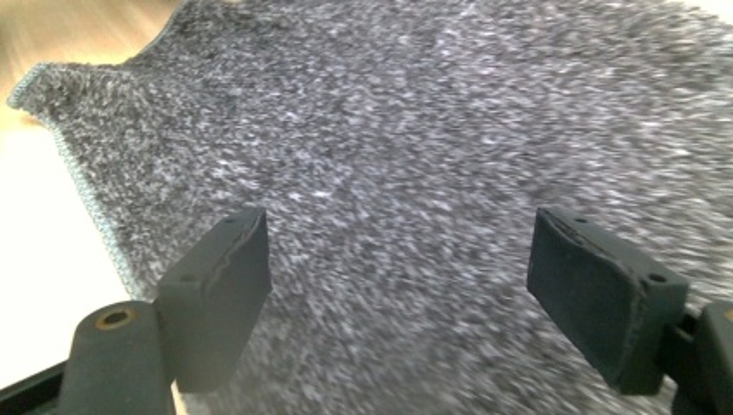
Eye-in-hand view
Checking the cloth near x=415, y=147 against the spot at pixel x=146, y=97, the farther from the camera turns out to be the spot at pixel x=146, y=97.
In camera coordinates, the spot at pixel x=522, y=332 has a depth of 11.6 cm.
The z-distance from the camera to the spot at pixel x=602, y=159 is 14.3 cm.
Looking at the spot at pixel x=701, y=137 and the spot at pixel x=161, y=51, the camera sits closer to the spot at pixel x=701, y=137.
